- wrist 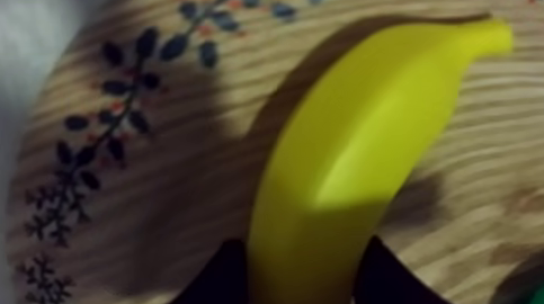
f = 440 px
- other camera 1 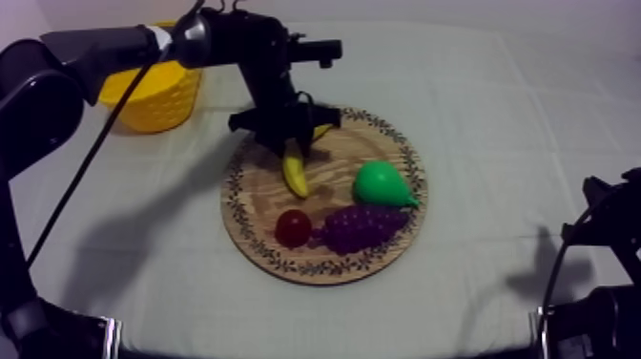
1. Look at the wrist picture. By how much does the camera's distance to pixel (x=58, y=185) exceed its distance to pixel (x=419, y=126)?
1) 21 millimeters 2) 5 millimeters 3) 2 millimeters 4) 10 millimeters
1
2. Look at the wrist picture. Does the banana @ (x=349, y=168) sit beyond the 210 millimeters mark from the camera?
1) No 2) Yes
1
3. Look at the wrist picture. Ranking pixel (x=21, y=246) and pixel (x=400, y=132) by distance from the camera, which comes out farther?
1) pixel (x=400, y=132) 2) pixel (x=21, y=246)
2
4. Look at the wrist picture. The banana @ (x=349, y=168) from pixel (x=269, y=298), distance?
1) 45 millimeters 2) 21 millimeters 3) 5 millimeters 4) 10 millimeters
1
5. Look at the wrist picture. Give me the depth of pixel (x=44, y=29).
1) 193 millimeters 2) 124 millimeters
2
